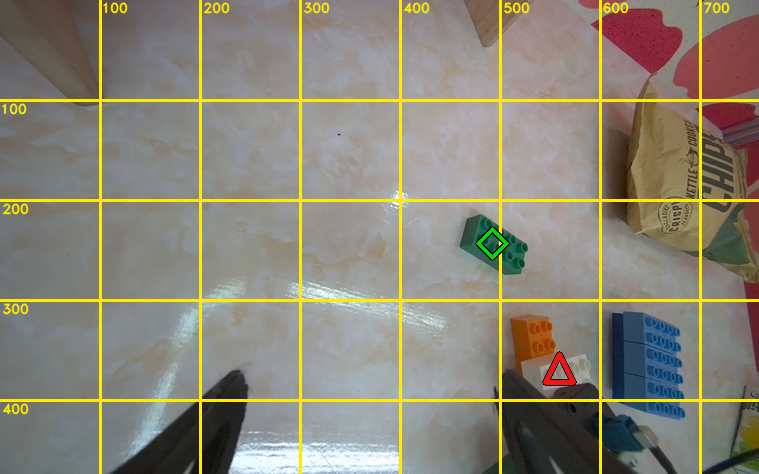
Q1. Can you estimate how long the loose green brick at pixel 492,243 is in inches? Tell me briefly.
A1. 2.7 in.

